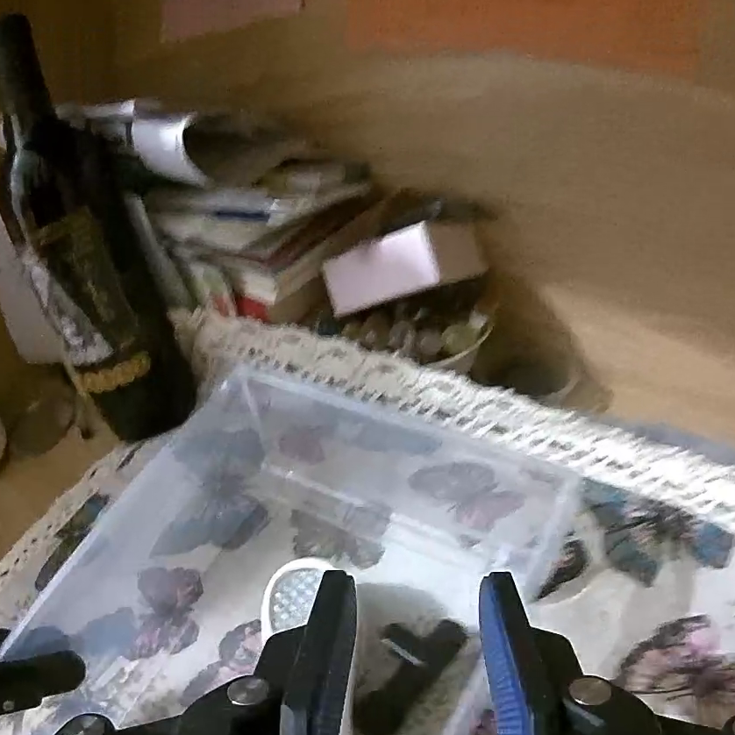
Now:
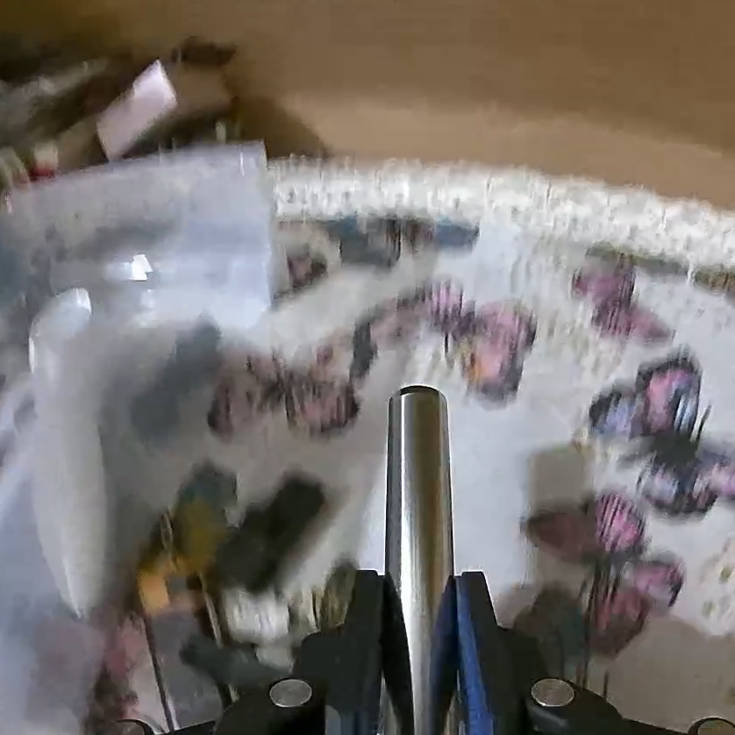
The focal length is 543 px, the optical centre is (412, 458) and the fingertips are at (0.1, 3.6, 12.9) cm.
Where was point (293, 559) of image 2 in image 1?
out of view
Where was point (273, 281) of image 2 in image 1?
[539, 575]
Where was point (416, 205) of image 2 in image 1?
[682, 498]
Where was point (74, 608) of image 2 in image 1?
out of view
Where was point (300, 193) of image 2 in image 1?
[567, 446]
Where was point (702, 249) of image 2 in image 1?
out of view
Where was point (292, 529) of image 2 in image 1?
out of view
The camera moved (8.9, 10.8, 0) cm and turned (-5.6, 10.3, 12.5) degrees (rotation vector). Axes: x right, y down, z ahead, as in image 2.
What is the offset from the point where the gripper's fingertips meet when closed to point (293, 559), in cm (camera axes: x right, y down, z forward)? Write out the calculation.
In image 1: out of view, so can't triangulate
Estimated depth ≈ 16.9 cm
Right of the camera ≈ -3.8 cm
Down from the camera ≈ 3.3 cm
Offset = (right, down, depth) − fingertips = (-3.8, 3.3, 16.9) − (0.1, 3.6, 12.9) = (-3.9, -0.3, 4.0) cm
Would the fingertips close on that exact spot? no
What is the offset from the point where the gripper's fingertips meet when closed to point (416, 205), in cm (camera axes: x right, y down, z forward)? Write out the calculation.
In image 1: (682, 498)
Lens distortion: too large to triangulate
Estimated depth ≈ 27.7 cm
Right of the camera ≈ 0.2 cm
Down from the camera ≈ -14.0 cm
Offset = (right, down, depth) − fingertips = (0.2, -14.0, 27.7) − (0.1, 3.6, 12.9) = (0.1, -17.6, 14.8) cm
Would the fingertips close on that exact spot? no
